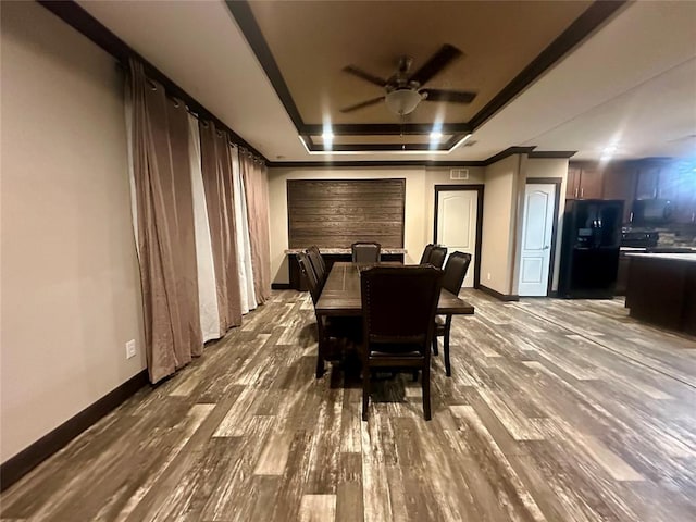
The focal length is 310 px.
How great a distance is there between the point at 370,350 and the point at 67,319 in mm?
1823

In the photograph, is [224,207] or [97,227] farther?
[224,207]

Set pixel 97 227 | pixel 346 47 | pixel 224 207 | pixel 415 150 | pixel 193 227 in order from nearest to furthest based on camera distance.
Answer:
pixel 97 227 → pixel 346 47 → pixel 193 227 → pixel 224 207 → pixel 415 150

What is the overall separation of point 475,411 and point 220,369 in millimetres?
2146

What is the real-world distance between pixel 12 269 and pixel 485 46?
3286mm

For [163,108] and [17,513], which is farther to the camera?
[163,108]

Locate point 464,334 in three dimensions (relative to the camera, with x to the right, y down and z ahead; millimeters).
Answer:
(1394, 875, 3691)

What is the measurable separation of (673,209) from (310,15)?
24.2 feet

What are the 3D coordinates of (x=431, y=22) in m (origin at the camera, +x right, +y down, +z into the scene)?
(0.57, -1.63, 2.11)

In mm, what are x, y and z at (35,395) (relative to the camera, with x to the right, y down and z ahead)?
(-1635, 703, 1619)

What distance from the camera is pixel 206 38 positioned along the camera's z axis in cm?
199

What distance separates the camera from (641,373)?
108 inches

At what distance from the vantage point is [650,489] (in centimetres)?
152

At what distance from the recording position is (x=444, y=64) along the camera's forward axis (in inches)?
98.8

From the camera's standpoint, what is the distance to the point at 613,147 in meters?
4.88

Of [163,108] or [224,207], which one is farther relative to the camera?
[224,207]

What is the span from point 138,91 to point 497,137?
4.16 metres

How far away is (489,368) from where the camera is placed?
9.31 feet

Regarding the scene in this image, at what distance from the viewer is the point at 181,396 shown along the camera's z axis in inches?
92.7

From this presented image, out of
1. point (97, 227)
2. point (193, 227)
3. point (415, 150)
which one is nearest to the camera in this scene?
point (97, 227)

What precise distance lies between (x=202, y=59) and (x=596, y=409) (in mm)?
3789

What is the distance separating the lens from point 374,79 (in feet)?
8.52

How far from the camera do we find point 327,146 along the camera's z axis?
5.21 m
